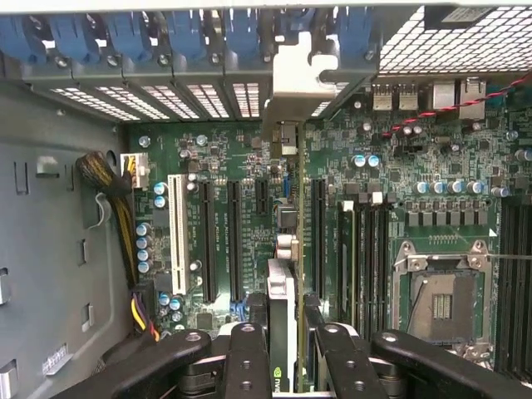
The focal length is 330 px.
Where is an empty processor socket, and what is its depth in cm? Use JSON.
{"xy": [440, 302], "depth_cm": 24.9}
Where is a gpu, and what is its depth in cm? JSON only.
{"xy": [283, 328], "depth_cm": 13.4}
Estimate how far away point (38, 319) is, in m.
0.149
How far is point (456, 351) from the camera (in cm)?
24.9
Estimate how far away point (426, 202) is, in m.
0.243
